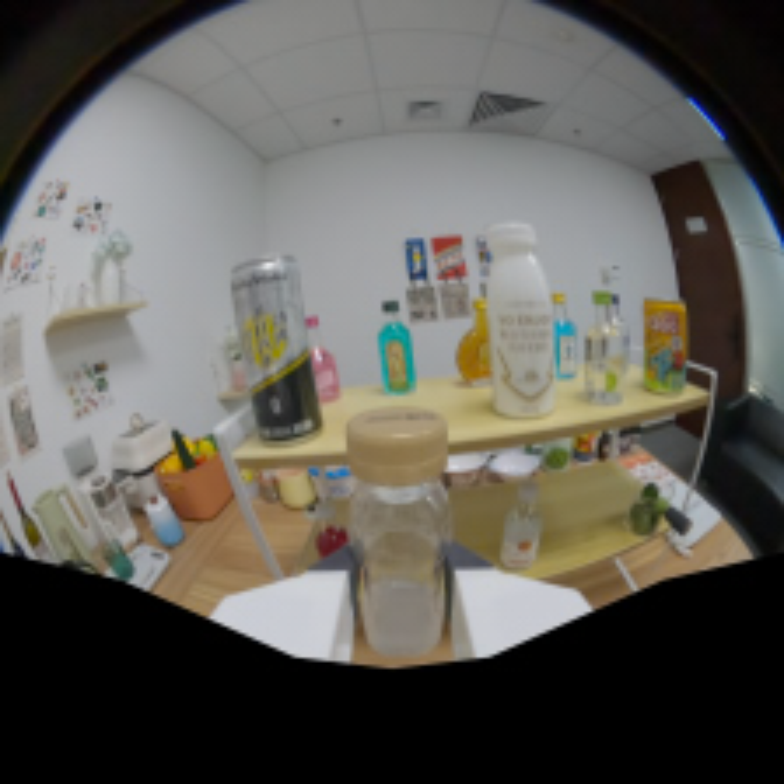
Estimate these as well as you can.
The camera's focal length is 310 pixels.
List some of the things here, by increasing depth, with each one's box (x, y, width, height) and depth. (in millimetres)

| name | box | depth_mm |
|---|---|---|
| black and silver can | [231, 256, 91, 188] | 195 |
| white bottle | [486, 224, 70, 192] | 195 |
| clear glass bottle | [584, 290, 39, 116] | 203 |
| white bottle | [500, 476, 42, 94] | 244 |
| blue glass bottle | [553, 294, 25, 84] | 293 |
| blue glass bottle | [378, 301, 38, 95] | 312 |
| yellow liquor bottle | [455, 298, 35, 87] | 313 |
| pink glass bottle | [304, 315, 36, 87] | 329 |
| orange basket | [154, 455, 80, 67] | 608 |
| white bowl | [444, 452, 42, 34] | 625 |
| white bowl | [486, 452, 53, 31] | 677 |
| clear glass bottle | [224, 326, 24, 66] | 1330 |

